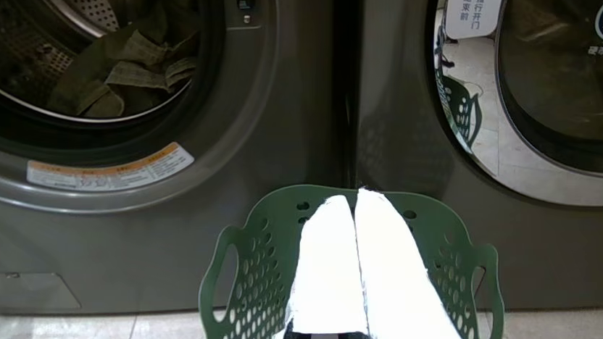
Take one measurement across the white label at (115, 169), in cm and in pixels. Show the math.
Physical size ~ 23.9 cm
Endpoints: (28, 181), (194, 160)
Apparent size = sqrt((194 - 28)**2 + (181 - 160)**2) = 167 px
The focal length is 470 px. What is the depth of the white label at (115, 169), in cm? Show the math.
Depth = focal length * physical size / apparent size = 470 * 23.9 / 167 = 67.3 cm
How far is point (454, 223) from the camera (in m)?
0.651
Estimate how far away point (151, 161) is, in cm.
65.6
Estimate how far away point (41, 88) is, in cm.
79.6
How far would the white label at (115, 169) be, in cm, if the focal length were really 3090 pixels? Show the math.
Depth = focal length * physical size / apparent size = 3090 * 23.9 / 167 = 442.2 cm
